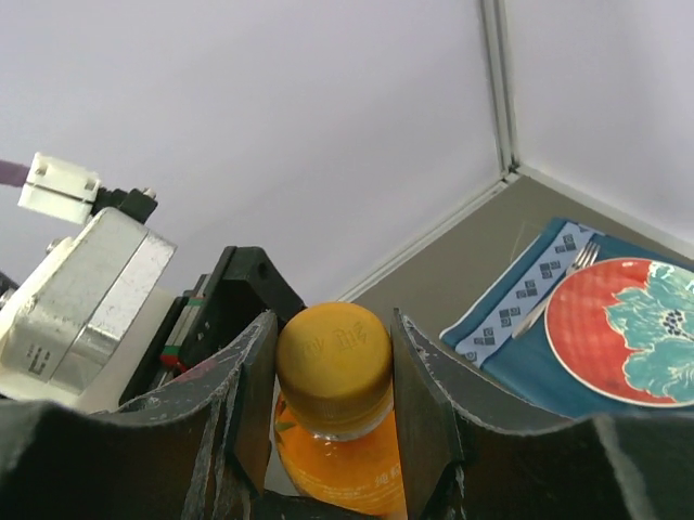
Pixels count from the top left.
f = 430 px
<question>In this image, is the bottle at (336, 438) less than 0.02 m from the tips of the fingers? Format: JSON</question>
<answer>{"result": false}</answer>
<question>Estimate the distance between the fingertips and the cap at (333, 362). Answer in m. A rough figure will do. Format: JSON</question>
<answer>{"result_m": 0.02}</answer>
